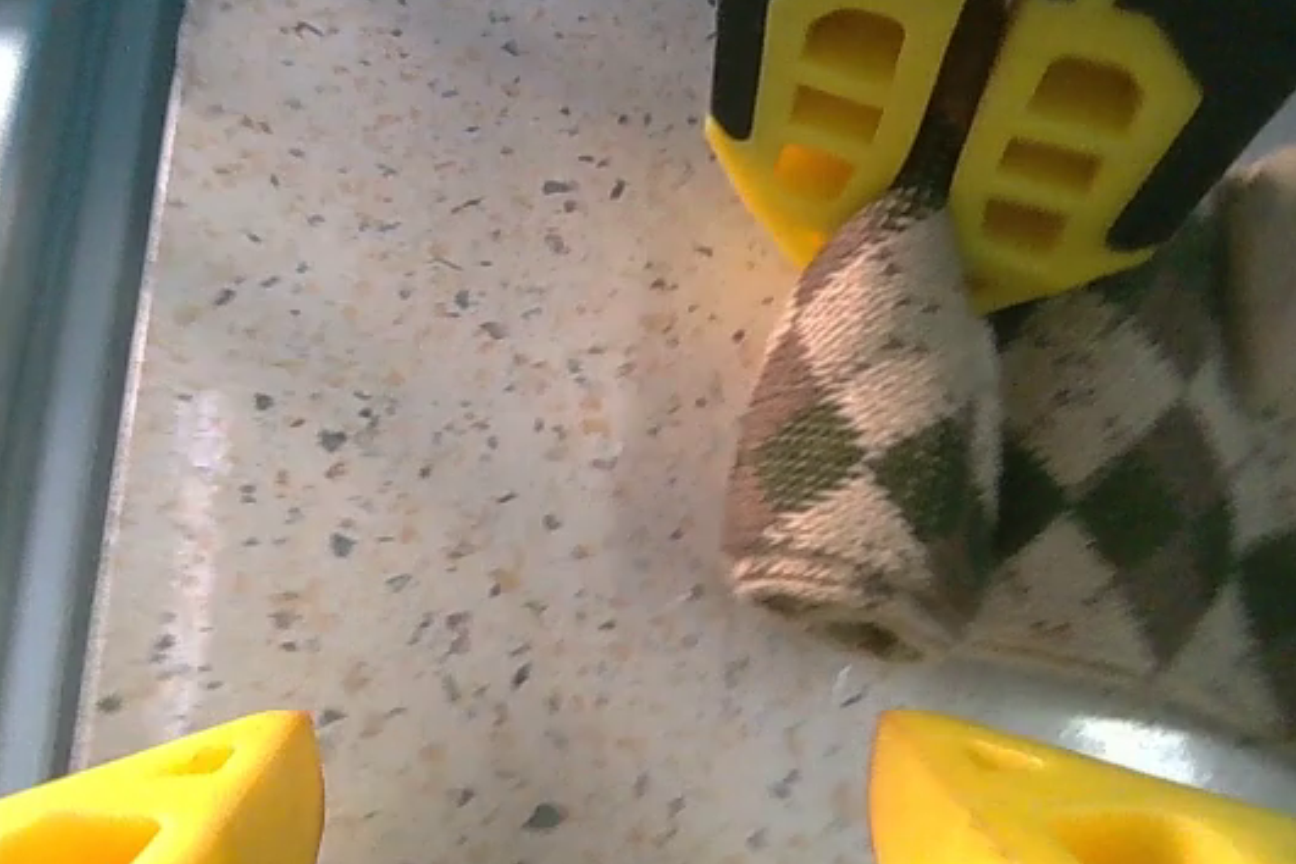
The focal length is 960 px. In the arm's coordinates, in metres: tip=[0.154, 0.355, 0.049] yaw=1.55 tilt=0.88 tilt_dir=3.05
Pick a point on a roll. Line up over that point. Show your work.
Roll: at (884, 435)
Going straight down, the gripper lands at: (574, 782)
Error right in the image ≈ 0.034 m
Error up in the image ≈ 0.036 m
Image right, in the arm's axes = (cos(yaw), sin(yaw)) = (cos(1.55), sin(1.55)) = (0.021, 1.000)
Image up, in the arm's axes = (-sin(yaw), cos(yaw)) = (-1.000, 0.021)
Move = error right * image right + error up * image up = 0.034 * (0.021, 1.000) + 0.036 * (-1.000, 0.021) = (-0.035, 0.035) m
New position = tip + move = (0.154, 0.355) + (-0.035, 0.035) = (0.119, 0.390) m
Distance to move = sqrt((-0.035)^2 + 0.035^2) = 0.049 m
Lined up to begin with (within 0.02 m)? 0.049 >= 0.02, so no
